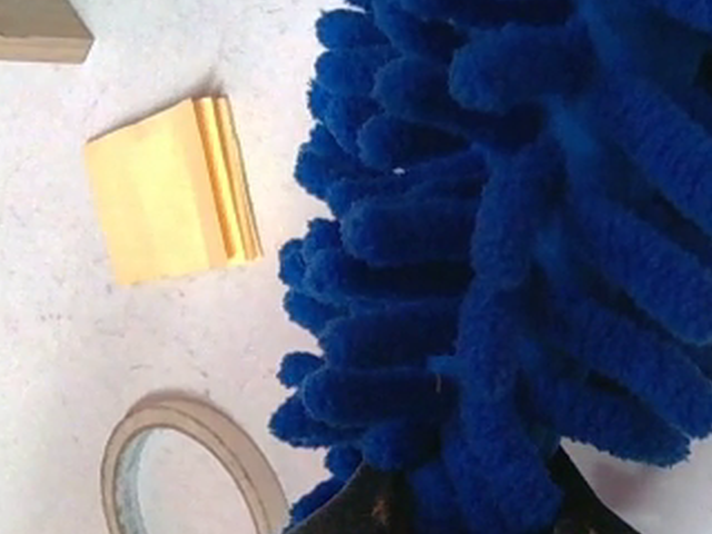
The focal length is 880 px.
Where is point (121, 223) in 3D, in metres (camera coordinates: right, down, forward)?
(-0.080, -0.014, 0.323)

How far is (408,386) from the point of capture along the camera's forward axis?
10.9 centimetres

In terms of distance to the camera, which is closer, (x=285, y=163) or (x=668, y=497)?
(x=668, y=497)

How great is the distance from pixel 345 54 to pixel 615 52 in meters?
0.047

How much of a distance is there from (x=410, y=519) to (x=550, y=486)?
0.72 inches

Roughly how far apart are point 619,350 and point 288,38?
0.191m

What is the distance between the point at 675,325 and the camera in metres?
0.090

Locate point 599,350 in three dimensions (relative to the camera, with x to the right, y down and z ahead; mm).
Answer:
(28, 9, 97)

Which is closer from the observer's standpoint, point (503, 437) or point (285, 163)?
point (503, 437)

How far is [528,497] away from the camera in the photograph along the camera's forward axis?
9.9 cm

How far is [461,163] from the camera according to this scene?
0.360 ft

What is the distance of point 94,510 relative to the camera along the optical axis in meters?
0.372

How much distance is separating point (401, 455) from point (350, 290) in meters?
0.022

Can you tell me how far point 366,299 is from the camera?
0.376 feet

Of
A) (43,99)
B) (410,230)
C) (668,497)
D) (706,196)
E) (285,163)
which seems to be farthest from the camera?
(43,99)

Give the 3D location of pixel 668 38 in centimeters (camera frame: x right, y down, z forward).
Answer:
(3.3, -2.4, 9.1)

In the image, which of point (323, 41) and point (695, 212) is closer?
point (695, 212)

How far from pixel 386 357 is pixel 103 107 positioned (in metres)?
0.243

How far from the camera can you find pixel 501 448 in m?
0.100

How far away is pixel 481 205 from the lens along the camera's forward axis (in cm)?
10.1

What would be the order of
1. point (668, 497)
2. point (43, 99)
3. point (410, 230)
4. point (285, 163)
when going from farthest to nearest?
1. point (43, 99)
2. point (285, 163)
3. point (668, 497)
4. point (410, 230)

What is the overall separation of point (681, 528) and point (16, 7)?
262 mm

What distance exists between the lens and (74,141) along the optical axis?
1.113ft
